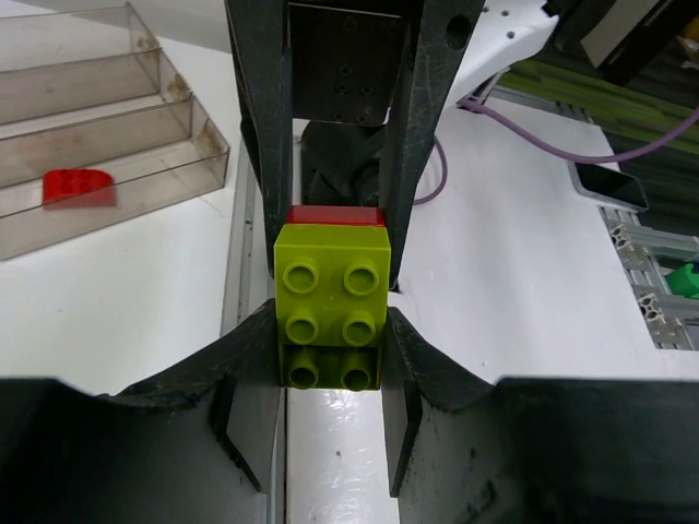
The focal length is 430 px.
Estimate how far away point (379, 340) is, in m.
0.13
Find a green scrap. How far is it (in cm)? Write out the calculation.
Position in the image: (683, 278)
Endpoints: (682, 266), (682, 296)
Apparent size = 296 − 266 = 30 px
True size ≈ 4.6 cm
Depth = focal length × true size / apparent size = 430 × 4.6 / 30 = 65.9 cm
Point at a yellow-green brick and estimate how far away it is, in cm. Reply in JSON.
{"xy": [333, 300], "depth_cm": 12.2}
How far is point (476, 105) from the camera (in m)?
0.72
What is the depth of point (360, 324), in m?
0.12
